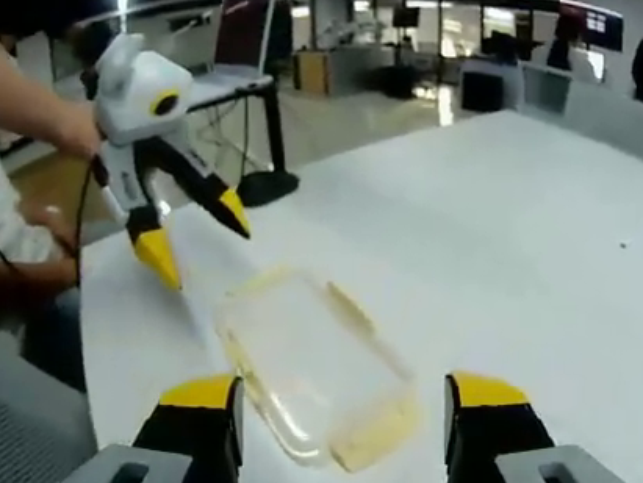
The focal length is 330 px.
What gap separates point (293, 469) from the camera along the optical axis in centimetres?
18.0

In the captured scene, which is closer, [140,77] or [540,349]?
[140,77]

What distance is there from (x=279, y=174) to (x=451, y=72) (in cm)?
464.5

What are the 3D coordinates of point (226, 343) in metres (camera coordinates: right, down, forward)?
(-0.083, 0.088, 0.270)

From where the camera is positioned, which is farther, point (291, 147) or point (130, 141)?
point (291, 147)

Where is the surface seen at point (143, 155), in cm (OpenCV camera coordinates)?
(-16.1, -7.4, 26.0)

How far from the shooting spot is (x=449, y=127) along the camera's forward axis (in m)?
0.733

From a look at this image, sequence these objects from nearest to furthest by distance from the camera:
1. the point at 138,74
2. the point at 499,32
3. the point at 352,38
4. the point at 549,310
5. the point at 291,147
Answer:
1. the point at 138,74
2. the point at 549,310
3. the point at 291,147
4. the point at 499,32
5. the point at 352,38

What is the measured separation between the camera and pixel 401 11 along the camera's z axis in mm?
3745

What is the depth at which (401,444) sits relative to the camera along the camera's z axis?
0.188 m

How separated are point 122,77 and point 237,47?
45.8cm

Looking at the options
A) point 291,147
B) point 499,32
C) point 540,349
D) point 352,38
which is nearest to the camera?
point 540,349

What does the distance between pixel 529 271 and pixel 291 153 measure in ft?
8.346

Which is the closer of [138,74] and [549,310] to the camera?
[138,74]

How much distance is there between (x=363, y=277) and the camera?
1.077ft

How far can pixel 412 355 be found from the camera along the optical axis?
0.247 m

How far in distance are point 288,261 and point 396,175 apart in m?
0.257

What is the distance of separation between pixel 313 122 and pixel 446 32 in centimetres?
277.8

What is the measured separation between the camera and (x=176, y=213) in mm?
461

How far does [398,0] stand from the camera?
13.662 ft

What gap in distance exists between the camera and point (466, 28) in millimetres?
3851

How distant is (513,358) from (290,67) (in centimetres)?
532.4

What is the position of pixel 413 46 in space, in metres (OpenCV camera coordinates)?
(1.354, -2.914, 4.188)
